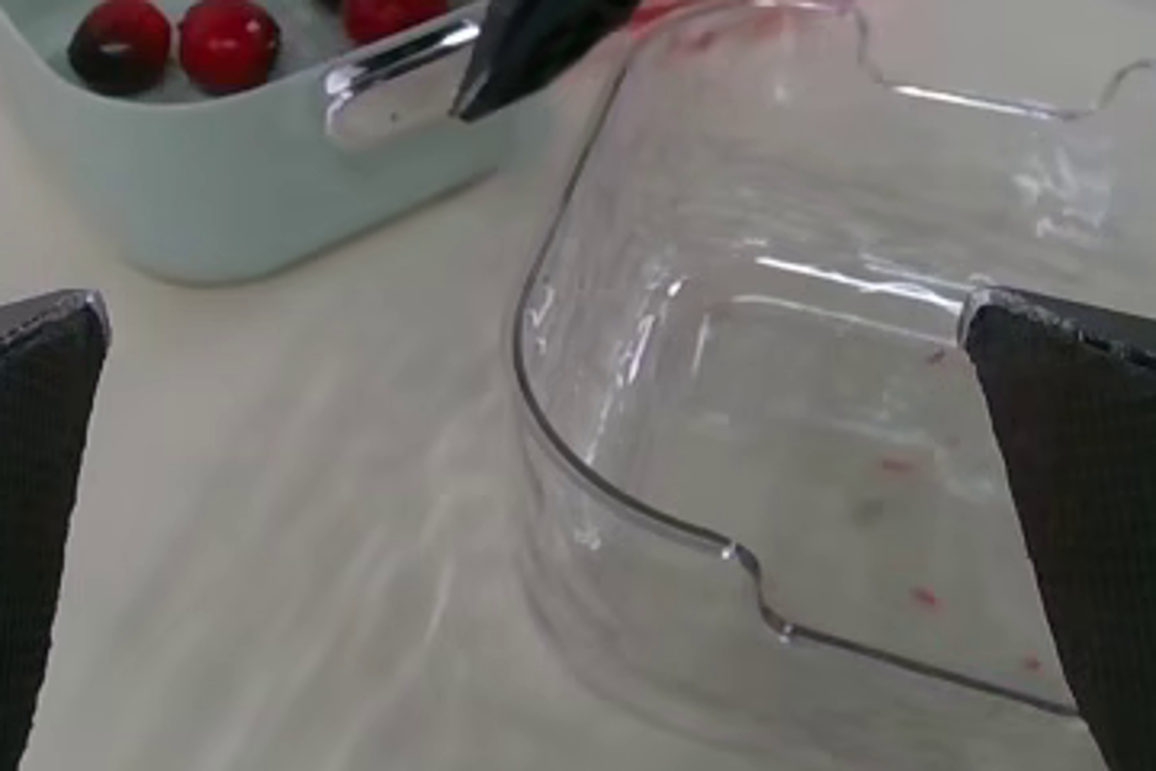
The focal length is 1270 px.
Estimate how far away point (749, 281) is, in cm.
31.4
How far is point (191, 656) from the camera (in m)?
0.243
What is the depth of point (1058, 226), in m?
0.327
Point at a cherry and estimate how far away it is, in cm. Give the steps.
Pixel: (117, 53)
Opposite edges: (69, 46), (171, 46)
Span in the image = 171 - 69 = 102 px
Physical span: about 3.0 cm
Distance = focal length * physical span / span in the image = 1270 * 3.0 / 102 = 37.4 cm
